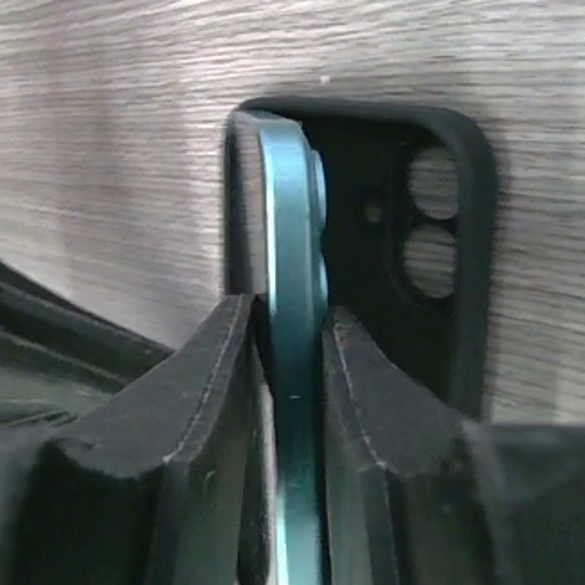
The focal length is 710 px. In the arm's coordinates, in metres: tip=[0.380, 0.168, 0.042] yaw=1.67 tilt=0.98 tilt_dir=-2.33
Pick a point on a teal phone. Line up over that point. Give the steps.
Teal phone: at (299, 218)
Going straight down, the gripper lands at: (361, 294)
Offset right in the picture: about 0.022 m (measured parallel to the ground, though from here the point appears left of the landing spot)
Offset up in the picture: about 0.026 m
Picture right, in the arm's axes = (cos(yaw), sin(yaw)) = (cos(1.67), sin(1.67)) = (-0.099, 0.995)
Picture up, in the arm's axes = (-sin(yaw), cos(yaw)) = (-0.995, -0.099)
Move = offset right * picture right + offset up * picture up = 0.022 * (-0.099, 0.995) + 0.026 * (-0.995, -0.099) = (-0.028, 0.019) m
New position = tip + move = (0.380, 0.168) + (-0.028, 0.019) = (0.352, 0.187) m
Distance to move = sqrt((-0.028)^2 + 0.019^2) = 0.034 m
Already lined up (within 0.02 m)? 0.034 >= 0.02, so no
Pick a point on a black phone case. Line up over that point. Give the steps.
Black phone case: at (470, 324)
Going straight down, the gripper lands at: (361, 294)
Offset right in the picture: about 0.030 m
Offset up in the picture: about 0.000 m
Picture right, in the arm's axes = (cos(yaw), sin(yaw)) = (cos(1.67), sin(1.67)) = (-0.099, 0.995)
Picture up, in the arm's axes = (-sin(yaw), cos(yaw)) = (-0.995, -0.099)
Move = offset right * picture right + offset up * picture up = 0.030 * (-0.099, 0.995) + 0.000 * (-0.995, -0.099) = (-0.003, 0.030) m
New position = tip + move = (0.380, 0.168) + (-0.003, 0.030) = (0.377, 0.198) m
Distance to move = sqrt((-0.003)^2 + 0.030^2) = 0.030 m
Already lined up (within 0.02 m)? 0.030 >= 0.02, so no
